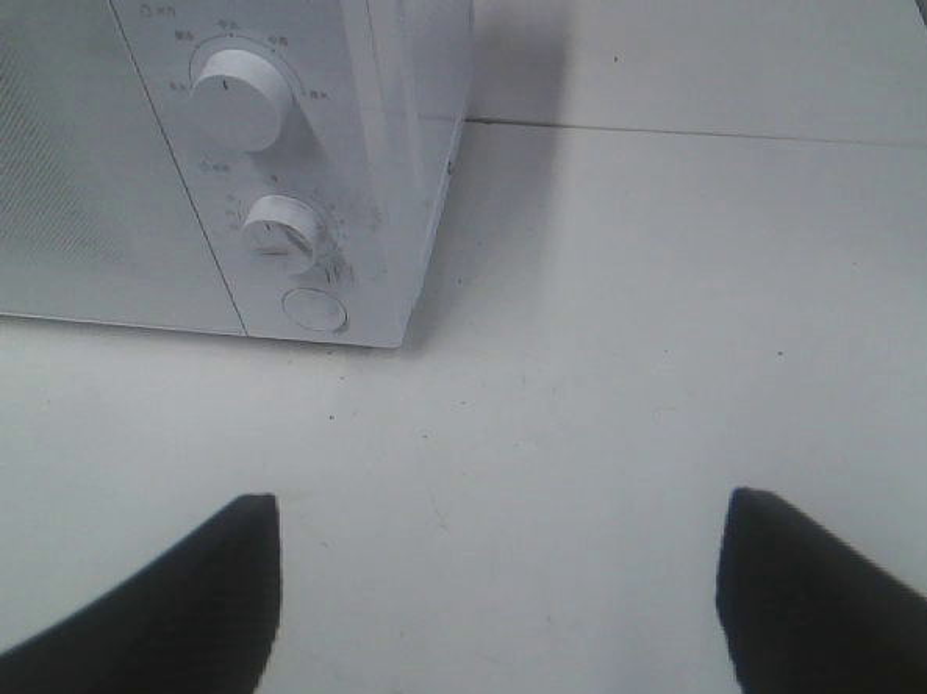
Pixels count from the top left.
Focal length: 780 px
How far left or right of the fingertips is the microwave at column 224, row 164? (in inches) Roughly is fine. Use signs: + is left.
5
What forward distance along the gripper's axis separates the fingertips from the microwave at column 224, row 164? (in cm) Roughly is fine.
27
